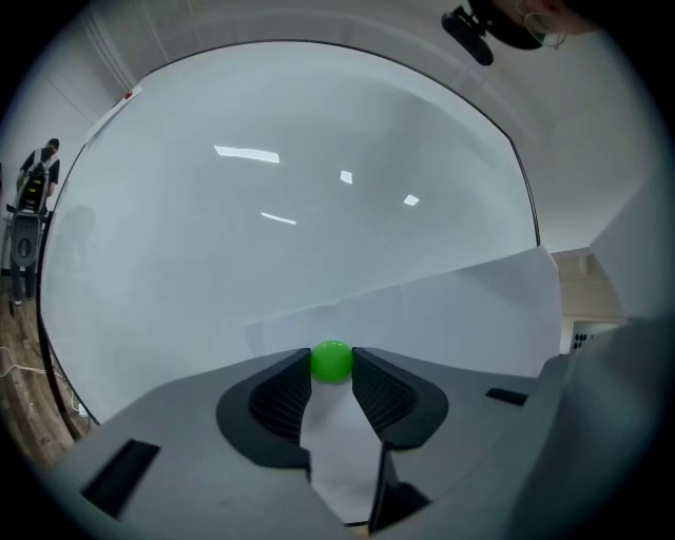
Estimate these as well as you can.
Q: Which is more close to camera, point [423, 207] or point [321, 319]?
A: Point [321, 319] is the nearer one.
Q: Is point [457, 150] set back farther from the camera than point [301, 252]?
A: Yep.
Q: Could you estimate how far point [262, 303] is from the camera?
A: The camera is 10.1 cm from point [262, 303].
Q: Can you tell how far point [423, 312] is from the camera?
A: Point [423, 312] sits about 11.9 cm away.
